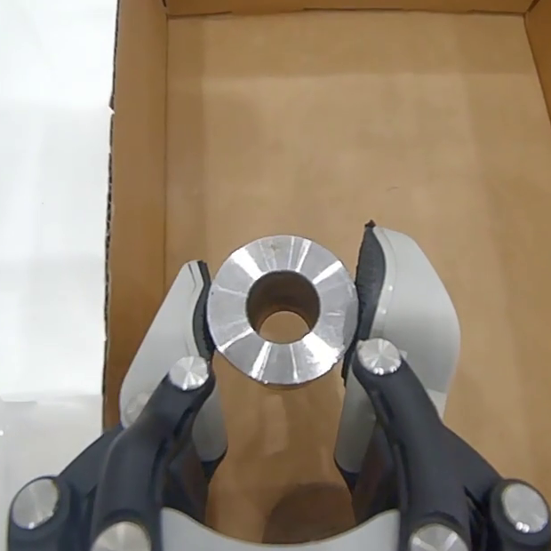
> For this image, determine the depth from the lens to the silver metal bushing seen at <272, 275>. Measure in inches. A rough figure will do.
Around 4in.
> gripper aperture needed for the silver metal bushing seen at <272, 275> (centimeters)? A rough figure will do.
Approximately 4cm.
